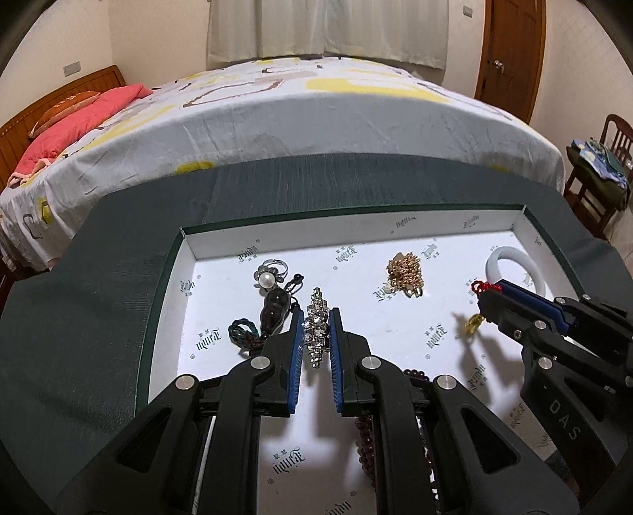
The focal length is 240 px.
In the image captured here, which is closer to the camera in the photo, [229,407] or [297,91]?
[229,407]

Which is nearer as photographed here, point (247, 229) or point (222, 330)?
point (222, 330)

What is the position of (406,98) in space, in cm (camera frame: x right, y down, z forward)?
(13.9, -24.4, 30.4)

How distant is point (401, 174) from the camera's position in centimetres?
29.8

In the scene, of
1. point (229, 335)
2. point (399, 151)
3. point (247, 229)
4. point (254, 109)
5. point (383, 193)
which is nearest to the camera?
point (229, 335)

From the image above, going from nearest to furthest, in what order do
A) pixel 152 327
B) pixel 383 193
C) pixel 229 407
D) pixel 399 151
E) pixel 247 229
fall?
pixel 229 407 → pixel 152 327 → pixel 247 229 → pixel 383 193 → pixel 399 151

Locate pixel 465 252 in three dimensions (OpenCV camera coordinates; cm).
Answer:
(12.9, -0.2, 18.5)

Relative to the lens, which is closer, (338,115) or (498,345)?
(498,345)

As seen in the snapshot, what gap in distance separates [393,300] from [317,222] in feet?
0.251

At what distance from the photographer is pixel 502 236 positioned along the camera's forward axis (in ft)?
0.647

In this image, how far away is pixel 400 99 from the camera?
30.4cm

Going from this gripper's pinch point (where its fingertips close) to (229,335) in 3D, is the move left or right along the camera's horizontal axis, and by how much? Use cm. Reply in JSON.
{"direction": "left", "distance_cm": 5.5}

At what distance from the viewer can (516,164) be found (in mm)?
347

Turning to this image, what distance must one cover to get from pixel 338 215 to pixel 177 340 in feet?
0.464

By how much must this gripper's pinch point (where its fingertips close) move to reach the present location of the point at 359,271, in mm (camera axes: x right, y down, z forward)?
(31, -24, 45)

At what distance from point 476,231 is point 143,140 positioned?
0.508 m

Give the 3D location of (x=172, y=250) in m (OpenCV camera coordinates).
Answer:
(-0.101, -0.004, 0.150)

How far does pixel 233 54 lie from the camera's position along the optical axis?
1.124 metres

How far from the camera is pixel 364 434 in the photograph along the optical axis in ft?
0.322

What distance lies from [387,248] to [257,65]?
134.7 centimetres

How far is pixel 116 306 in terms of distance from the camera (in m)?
0.151

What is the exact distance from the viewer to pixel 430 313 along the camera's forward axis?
150 mm

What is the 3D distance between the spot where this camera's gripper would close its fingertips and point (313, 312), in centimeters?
1.1

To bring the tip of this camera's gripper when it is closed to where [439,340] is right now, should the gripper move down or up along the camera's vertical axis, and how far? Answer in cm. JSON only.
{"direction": "down", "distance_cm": 2.0}

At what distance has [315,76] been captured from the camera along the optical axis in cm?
46.6

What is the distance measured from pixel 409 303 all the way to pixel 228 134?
0.342 meters

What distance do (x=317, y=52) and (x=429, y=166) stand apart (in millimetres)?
1439
